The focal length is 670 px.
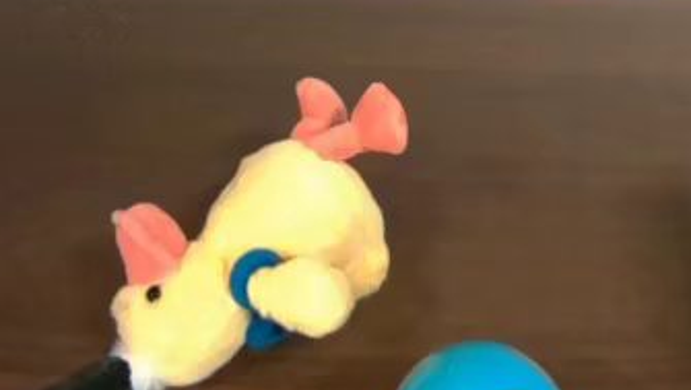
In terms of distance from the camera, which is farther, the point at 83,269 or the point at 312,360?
the point at 83,269

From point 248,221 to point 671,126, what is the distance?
271 mm

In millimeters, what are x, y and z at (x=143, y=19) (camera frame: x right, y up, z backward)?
(-159, 142, -567)

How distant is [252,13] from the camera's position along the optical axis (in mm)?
562

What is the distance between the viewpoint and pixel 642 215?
0.330 metres

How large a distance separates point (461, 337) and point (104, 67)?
1.132ft

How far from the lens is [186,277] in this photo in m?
0.264

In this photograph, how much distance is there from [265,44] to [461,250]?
26.4cm

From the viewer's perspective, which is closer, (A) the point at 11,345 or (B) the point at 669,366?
(B) the point at 669,366

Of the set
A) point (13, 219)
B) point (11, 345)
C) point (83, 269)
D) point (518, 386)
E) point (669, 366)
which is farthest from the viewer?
point (13, 219)

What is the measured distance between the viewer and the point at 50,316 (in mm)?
319

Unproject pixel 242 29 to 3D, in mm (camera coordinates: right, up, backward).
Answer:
(-79, 130, -541)

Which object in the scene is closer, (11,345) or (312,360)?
(312,360)

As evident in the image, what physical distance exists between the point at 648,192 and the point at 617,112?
0.083 m

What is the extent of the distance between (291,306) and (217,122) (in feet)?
0.708

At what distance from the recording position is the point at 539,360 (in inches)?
10.60

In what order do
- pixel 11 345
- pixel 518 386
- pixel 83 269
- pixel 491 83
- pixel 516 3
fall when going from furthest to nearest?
pixel 516 3 → pixel 491 83 → pixel 83 269 → pixel 11 345 → pixel 518 386

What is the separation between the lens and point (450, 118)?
0.416 meters

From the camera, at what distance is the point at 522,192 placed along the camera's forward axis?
1.158 ft

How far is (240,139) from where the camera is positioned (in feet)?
1.373

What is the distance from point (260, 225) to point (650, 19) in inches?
15.70

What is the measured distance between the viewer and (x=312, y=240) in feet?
0.896

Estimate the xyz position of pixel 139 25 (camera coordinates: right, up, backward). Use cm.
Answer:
(-15.9, 13.4, -55.6)
